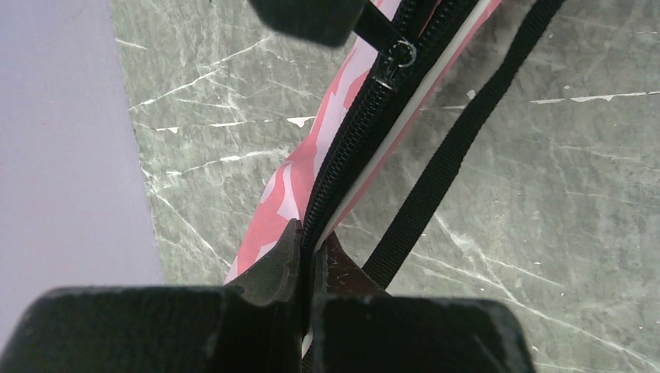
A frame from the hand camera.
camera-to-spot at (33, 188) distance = 38.8 centimeters
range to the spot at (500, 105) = 25.2 centimeters
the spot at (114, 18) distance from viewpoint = 44.1 centimeters
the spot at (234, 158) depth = 39.5 centimeters
